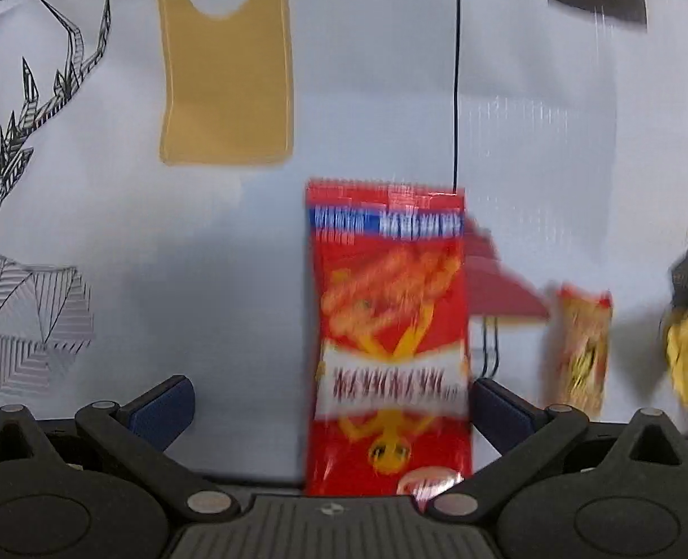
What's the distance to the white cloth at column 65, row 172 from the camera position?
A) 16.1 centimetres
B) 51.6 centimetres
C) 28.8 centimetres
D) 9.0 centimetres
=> A
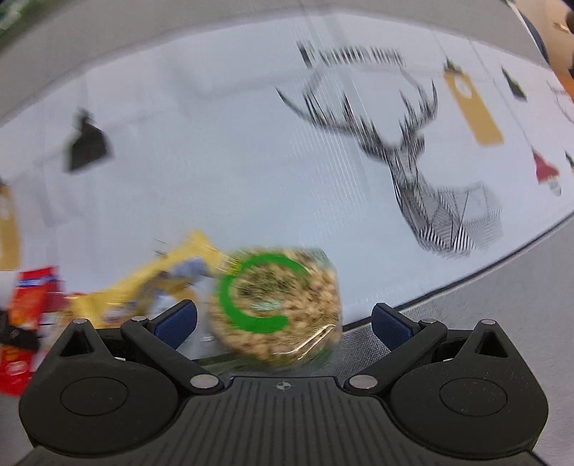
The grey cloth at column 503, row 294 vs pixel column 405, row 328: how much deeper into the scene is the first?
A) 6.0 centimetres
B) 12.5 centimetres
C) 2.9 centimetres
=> A
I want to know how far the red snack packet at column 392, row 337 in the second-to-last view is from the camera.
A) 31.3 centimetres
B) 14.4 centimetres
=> B
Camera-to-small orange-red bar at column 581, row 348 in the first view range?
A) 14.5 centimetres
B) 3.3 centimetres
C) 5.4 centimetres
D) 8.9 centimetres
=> A
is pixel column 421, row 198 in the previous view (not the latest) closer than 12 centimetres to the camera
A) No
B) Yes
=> A
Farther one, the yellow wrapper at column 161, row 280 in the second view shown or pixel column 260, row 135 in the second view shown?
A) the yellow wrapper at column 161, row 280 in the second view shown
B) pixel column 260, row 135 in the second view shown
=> B
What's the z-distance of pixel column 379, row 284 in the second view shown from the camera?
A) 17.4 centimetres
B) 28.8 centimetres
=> A
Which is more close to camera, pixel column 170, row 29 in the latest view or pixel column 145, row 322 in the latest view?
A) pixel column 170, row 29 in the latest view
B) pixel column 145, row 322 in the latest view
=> B
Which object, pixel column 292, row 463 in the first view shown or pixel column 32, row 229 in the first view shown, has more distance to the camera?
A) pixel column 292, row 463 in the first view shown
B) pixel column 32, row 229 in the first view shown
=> B
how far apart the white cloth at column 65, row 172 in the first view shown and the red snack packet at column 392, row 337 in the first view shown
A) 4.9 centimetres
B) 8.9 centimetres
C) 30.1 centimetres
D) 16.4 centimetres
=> D
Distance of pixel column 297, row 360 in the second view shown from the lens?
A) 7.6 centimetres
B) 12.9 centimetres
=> B
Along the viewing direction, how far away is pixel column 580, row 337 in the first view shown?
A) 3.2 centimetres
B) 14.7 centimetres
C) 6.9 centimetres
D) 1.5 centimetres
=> B
